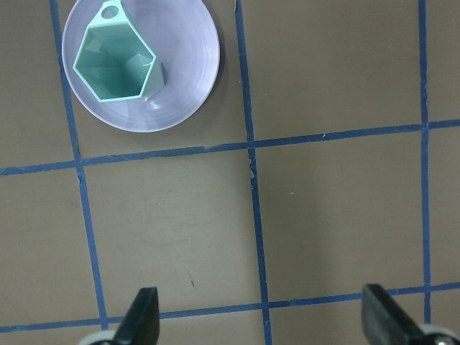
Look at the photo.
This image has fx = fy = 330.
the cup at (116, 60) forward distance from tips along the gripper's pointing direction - 11.3in
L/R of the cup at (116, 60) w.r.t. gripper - left
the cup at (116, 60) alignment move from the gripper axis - 6.4in to the left / 6.8in up
